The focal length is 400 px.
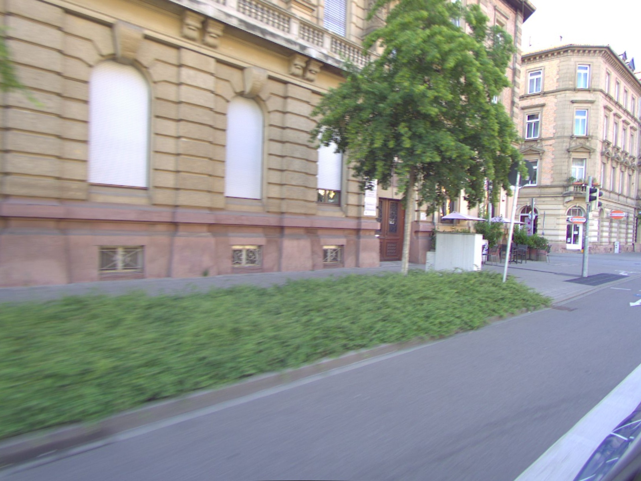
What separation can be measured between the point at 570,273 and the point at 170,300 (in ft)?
47.7

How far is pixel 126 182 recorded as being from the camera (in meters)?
9.30

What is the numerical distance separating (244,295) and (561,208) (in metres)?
33.4

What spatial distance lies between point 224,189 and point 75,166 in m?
3.74

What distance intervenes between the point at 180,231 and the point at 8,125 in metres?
3.95

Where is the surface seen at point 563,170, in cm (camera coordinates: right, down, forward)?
(1943, -538, 3263)

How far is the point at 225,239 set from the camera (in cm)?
1066

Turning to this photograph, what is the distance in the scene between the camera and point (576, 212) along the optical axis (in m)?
37.1

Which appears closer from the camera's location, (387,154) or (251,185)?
(387,154)

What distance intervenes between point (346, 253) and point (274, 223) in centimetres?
318

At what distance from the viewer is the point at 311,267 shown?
1246 cm

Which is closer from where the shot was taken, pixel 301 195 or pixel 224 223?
pixel 224 223

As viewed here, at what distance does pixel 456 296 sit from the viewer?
288 inches

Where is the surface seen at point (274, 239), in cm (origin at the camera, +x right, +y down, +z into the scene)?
(-136, -1, 1173)

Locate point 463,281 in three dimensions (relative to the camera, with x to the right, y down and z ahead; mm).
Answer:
(2779, 766, 7900)

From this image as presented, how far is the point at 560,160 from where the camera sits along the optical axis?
107 ft

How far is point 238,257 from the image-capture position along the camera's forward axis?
36.6ft

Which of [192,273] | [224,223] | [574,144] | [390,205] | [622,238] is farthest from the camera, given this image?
[622,238]

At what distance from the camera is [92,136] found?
875 centimetres

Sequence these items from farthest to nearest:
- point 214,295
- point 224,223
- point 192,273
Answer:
point 224,223
point 192,273
point 214,295

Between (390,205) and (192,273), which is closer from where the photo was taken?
(192,273)

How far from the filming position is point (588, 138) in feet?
106

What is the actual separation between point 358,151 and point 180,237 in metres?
4.78
